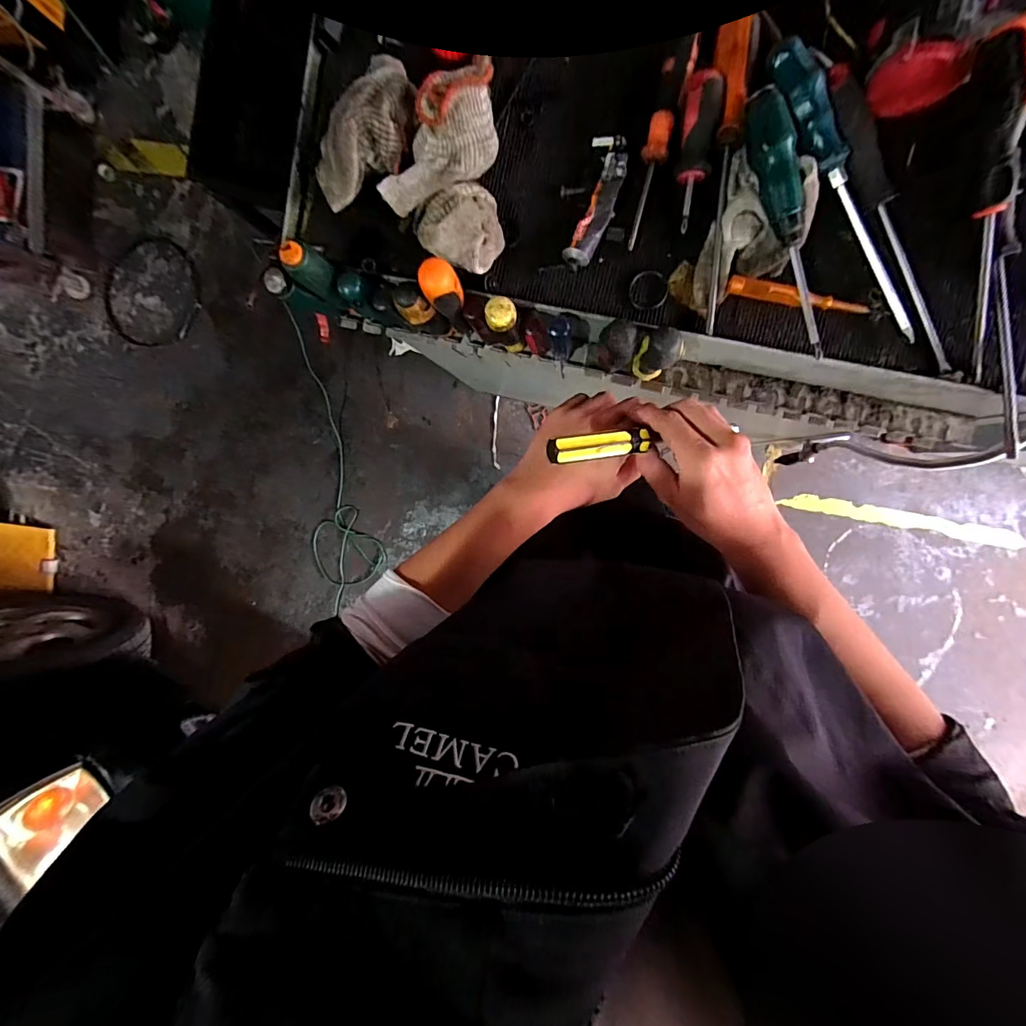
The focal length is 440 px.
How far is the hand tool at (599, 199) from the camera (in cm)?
37.9
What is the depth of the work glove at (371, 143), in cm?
36.1
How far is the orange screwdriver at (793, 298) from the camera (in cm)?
36.9
